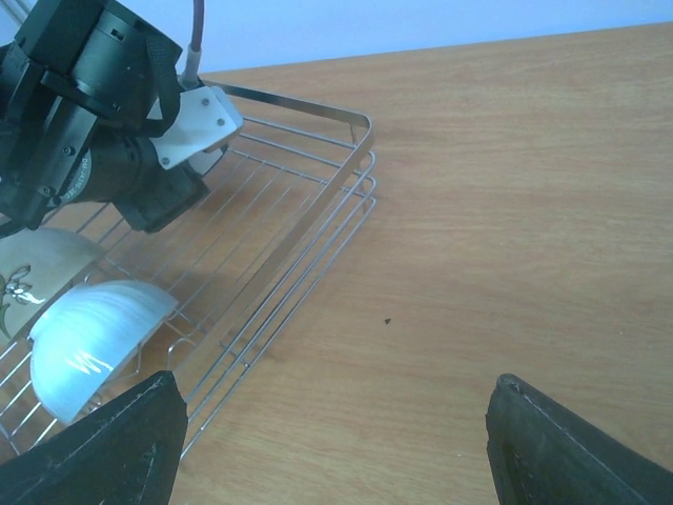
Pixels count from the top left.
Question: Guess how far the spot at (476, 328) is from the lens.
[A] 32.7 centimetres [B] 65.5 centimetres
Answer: [A]

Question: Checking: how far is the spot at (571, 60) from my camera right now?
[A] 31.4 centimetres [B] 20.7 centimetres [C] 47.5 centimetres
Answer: [C]

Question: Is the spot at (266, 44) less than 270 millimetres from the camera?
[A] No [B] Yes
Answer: [A]

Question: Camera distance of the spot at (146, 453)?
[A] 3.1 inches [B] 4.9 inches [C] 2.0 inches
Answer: [A]

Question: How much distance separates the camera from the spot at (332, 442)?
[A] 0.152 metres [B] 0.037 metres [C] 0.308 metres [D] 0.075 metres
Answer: [C]

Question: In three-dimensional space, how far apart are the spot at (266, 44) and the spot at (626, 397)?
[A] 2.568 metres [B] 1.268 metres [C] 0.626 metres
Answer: [C]

